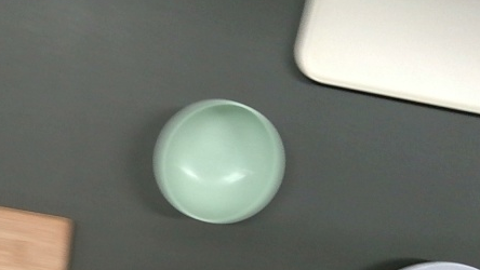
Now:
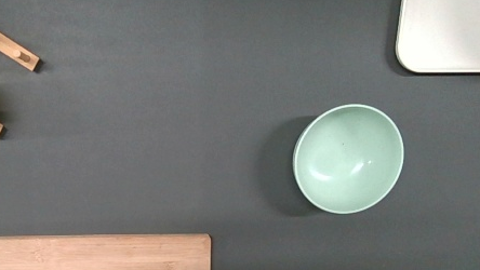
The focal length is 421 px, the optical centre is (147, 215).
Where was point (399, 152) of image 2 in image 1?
[278, 164]
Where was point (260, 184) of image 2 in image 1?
[131, 173]
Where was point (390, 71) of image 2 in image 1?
[288, 75]
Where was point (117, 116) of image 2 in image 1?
out of view
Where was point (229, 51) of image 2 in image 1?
[115, 19]
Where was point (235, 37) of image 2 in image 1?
[123, 4]
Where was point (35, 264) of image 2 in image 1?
out of view
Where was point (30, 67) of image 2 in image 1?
out of view
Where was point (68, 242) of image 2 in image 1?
out of view
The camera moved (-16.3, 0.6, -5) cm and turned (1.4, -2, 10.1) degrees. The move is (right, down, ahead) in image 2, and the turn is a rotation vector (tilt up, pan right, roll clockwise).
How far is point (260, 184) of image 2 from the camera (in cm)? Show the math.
In image 1: (131, 173)
Lens distortion: small
Without the rotation = (131, 173) rotated by (-1.4, 2, -10.1) degrees = (139, 186)
Disparity in x = 139 - 260 = -121 px
Pixels from centre = 139 - 147 = -8 px
Depth = (focal length * move right - pixels from centre * move ahead) / disparity = (421 * (-16.3) - (-8) * (-5)) / (-121) = (-6862.3 - 40) / (-121) = -6902.3 / (-121) = 57.0 cm
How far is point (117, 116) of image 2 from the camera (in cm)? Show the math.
In image 1: out of view, so can't triangulate
Depth by eye ~ 55.3 cm
